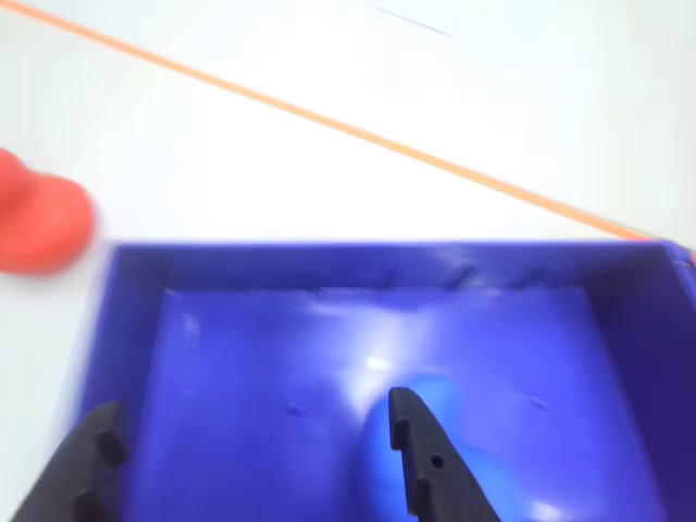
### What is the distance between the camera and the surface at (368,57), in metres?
0.315

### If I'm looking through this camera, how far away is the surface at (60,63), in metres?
0.312

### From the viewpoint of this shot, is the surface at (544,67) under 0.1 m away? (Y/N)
N.

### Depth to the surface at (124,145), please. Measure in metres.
0.269

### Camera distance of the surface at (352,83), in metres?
0.300

